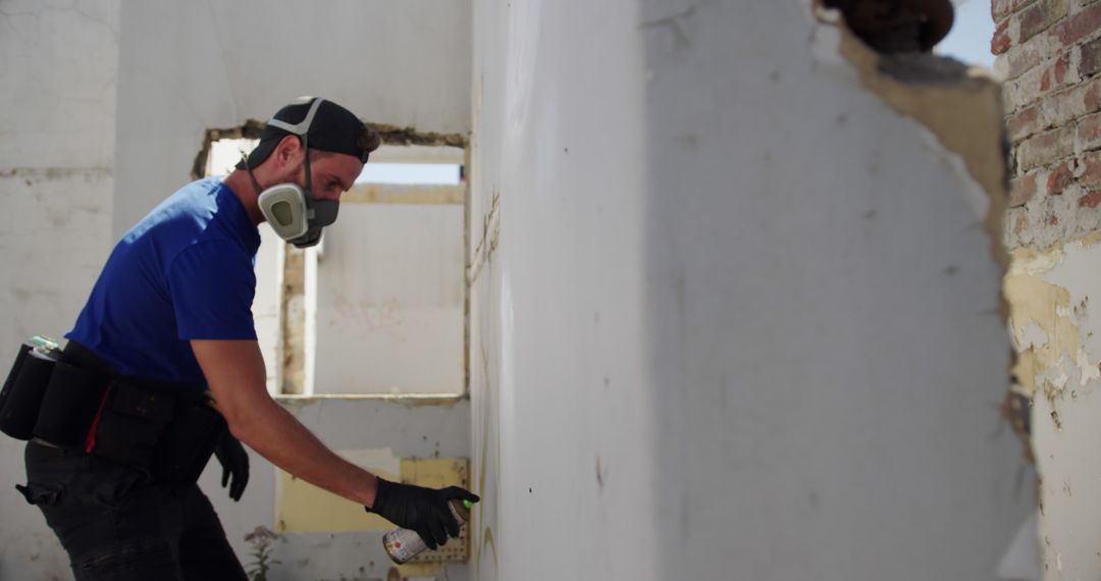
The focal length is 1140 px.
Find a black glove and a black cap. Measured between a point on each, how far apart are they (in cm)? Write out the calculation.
Black glove: at (421, 510), depth ≈ 196.4 cm
Black cap: at (315, 129), depth ≈ 214.0 cm
Offset across the image ≈ 71.3 cm
Depth offset = 214.0 - 196.4 = 17.6 cm
Straight-line distance = √(offset across the image² + depth offset²) = √(71.3² + 17.6²) = 73.4 cm
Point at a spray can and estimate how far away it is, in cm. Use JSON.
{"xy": [413, 541], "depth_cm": 209.8}
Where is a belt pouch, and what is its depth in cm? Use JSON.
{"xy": [189, 442], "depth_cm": 208.0}
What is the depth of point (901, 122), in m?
1.18
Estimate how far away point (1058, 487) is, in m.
2.37
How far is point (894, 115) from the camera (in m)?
1.18
